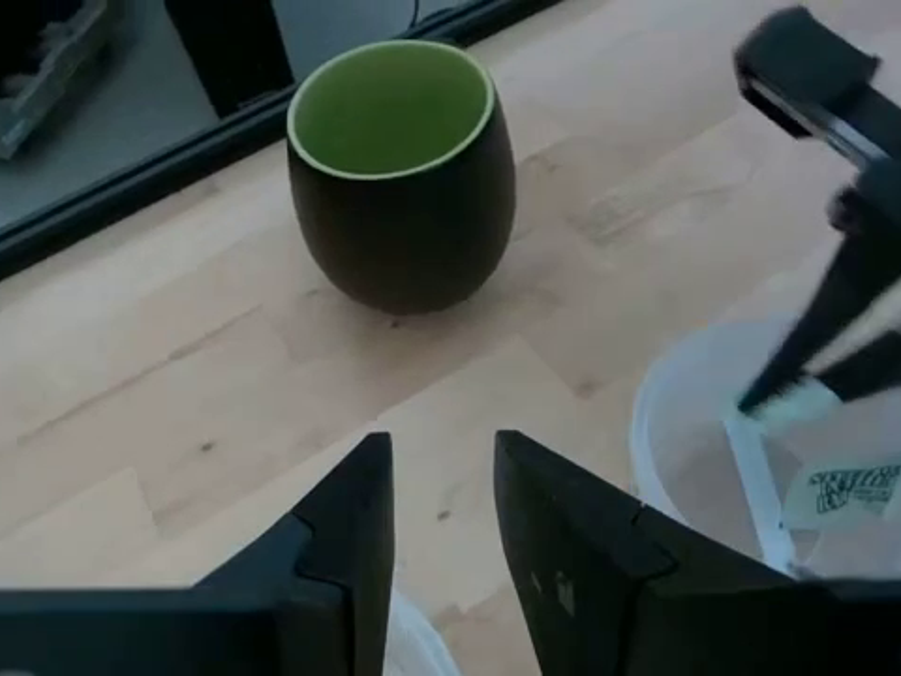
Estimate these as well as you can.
To pick up the cup, how wide is it across? A rough figure will do.
Answer:
91 mm.
How much distance separates the camera from the cup? A rough figure will do.
Answer:
280 mm.
